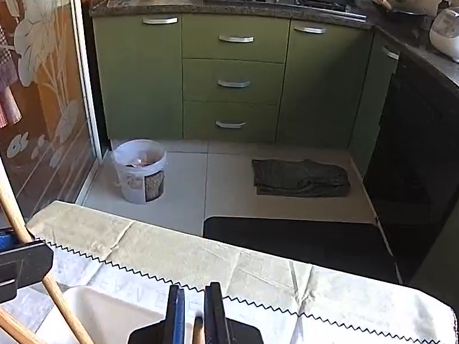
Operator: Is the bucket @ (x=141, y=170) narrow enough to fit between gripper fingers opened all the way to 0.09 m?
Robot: no
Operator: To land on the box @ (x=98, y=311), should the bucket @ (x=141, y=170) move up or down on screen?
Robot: down
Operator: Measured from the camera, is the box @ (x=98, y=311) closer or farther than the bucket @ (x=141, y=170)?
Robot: closer
